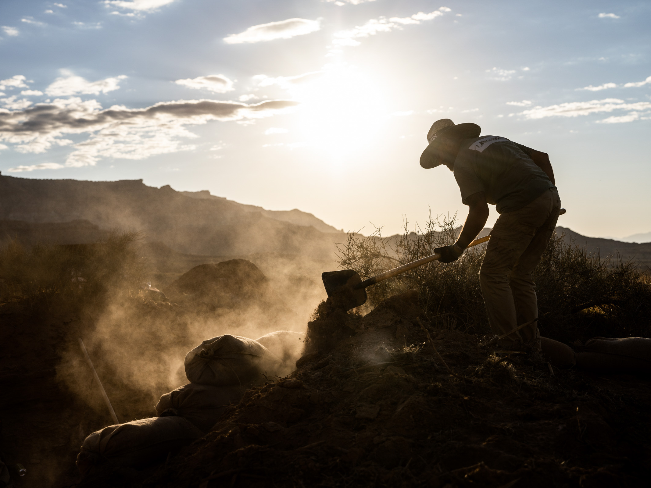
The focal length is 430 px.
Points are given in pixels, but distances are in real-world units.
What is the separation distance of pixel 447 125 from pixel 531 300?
161cm

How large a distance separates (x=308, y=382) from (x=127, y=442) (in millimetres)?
1390

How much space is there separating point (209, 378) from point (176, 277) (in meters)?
19.3

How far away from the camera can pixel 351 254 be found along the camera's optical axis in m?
5.97

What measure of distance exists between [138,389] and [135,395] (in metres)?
0.13

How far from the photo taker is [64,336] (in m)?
6.57

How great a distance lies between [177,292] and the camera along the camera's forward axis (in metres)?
10.9

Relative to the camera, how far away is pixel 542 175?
326 centimetres

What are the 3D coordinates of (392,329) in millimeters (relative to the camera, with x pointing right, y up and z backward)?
(565, -727, -3613)

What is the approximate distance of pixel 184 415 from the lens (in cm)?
355

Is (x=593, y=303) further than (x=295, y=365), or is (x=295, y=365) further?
(x=593, y=303)

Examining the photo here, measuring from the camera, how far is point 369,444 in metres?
2.00

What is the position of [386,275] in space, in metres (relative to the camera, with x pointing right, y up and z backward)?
(0.55, -0.28, -3.88)

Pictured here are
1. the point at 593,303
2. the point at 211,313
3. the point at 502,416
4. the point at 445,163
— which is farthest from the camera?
the point at 211,313

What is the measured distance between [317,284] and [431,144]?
19.4ft

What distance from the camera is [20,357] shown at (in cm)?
605

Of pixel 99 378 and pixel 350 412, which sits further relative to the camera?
pixel 99 378

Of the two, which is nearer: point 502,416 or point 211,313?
point 502,416

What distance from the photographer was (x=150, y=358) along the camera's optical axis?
669 centimetres

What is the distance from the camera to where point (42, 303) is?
6986 millimetres

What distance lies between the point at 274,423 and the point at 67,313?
6087mm

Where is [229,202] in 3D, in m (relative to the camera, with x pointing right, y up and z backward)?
(-12.93, 5.57, -57.64)

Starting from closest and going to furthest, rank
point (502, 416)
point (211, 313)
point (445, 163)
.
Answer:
point (502, 416) → point (445, 163) → point (211, 313)
